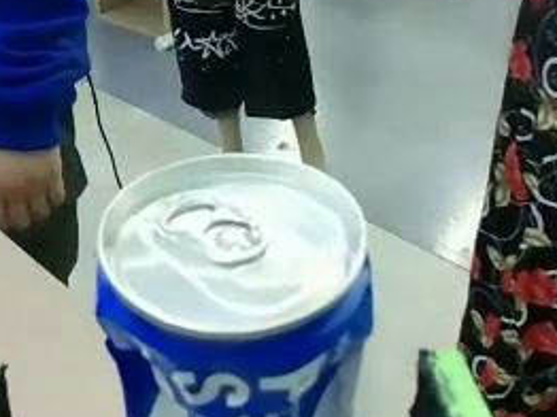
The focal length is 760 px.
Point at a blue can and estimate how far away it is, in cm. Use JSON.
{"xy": [237, 394], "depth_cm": 14.0}
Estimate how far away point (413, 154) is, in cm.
202.9
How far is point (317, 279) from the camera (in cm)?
14.0
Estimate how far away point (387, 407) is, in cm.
133.0
